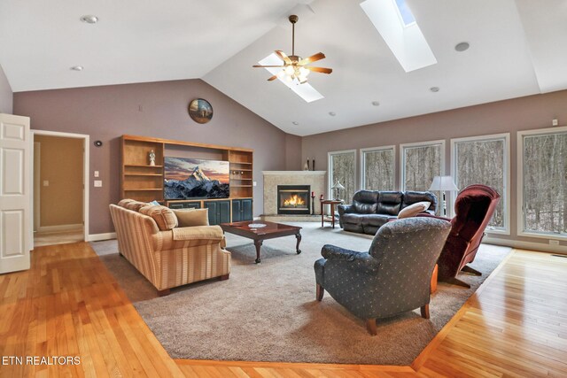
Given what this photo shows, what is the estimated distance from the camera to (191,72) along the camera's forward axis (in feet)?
20.1

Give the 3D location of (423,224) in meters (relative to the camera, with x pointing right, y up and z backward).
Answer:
(1.06, -0.27, -2.04)

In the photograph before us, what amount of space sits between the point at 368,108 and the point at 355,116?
568 millimetres

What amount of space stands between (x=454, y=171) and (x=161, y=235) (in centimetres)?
610

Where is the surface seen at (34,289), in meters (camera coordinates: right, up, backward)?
(-2.77, -1.11, -3.00)

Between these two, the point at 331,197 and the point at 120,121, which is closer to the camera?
the point at 120,121

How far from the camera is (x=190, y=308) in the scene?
8.49ft

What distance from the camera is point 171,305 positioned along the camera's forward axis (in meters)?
2.64

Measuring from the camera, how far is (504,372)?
5.76 ft

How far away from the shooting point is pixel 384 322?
2328 mm

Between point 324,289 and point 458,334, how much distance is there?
1.14 meters

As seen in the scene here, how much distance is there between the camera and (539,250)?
4922 millimetres

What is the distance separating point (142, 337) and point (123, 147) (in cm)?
478

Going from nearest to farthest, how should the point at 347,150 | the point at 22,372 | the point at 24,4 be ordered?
the point at 22,372 → the point at 24,4 → the point at 347,150

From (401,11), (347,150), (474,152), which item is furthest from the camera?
(347,150)

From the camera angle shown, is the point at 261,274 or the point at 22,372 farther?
the point at 261,274

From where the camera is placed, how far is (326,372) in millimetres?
1728

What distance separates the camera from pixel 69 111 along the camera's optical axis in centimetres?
529

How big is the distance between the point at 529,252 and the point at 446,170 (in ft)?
7.08

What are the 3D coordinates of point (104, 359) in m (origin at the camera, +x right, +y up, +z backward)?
(-1.20, -1.14, -1.81)

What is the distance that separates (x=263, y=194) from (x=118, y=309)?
20.4ft

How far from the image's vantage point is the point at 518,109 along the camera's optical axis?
17.0 feet
